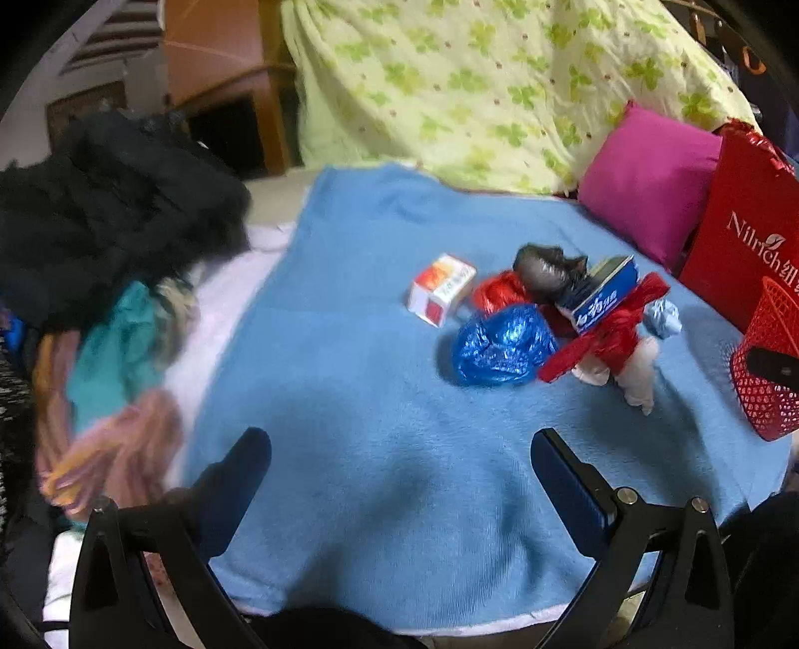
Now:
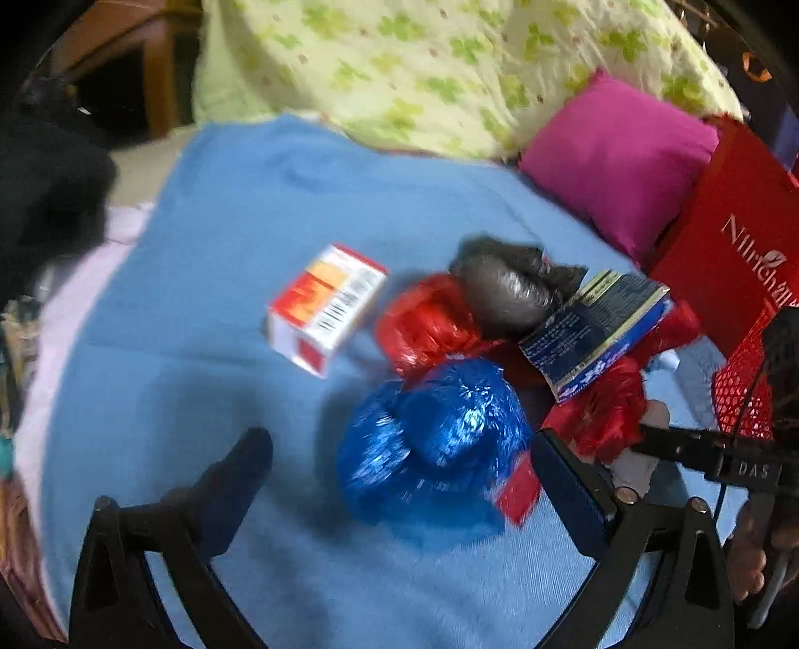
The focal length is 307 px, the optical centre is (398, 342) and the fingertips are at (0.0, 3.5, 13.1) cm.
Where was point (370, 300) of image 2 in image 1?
[467, 283]
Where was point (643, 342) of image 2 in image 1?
[632, 297]
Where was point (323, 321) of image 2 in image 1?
[443, 290]
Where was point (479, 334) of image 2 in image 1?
[531, 300]
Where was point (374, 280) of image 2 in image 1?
[469, 273]
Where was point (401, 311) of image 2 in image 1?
[485, 286]
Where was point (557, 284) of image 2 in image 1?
[572, 266]
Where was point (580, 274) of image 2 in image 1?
[584, 259]
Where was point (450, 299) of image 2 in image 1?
[513, 281]
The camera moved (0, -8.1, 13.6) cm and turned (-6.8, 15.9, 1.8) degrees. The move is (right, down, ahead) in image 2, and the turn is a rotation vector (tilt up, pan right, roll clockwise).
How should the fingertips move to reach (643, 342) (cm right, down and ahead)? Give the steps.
Same point in image 1: (632, 297)
Lens distortion: too large to triangulate
Depth ≈ 15.3 cm
Right of the camera ≈ 16.0 cm
Down from the camera ≈ 0.0 cm
From the fingertips = (right, down, depth) - fingertips = (16.0, 0.0, 15.3) - (0.0, 3.5, 13.1) = (16.0, -3.5, 2.2) cm
If I closed now, would that point be between the fingertips? no
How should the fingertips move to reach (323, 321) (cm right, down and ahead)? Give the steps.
Same point in image 1: (443, 290)
Lens distortion: small
Without the rotation = (443, 290) rotated by (6.8, -15.9, -1.8) degrees = (355, 251)
Disparity in y = 251 - 321 = -70 px
Pixels from centre = 251 - 342 = -91 px
Depth = (focal length × move down - pixels from centre × move ahead) / disparity = (307 × (-8.1) - (-91) × 13.6) / (-70) = (-2486.7 - (-1237.6)) / (-70) = -1249.1 / (-70) = 17.8 cm
Right of the camera = (x - centre x) × depth / focal length = (323 - 398) × 17.8 / 307 = -4.3 cm
Down from the camera = (y - centre y) × depth / focal length = (321 - 342) × 17.8 / 307 = -1.2 cm
From the fingertips = (right, down, depth) - fingertips = (-4.3, -1.2, 17.8) - (0.0, 3.5, 13.1) = (-4.3, -4.7, 4.7) cm
If I closed now, would that point be between the fingertips? no
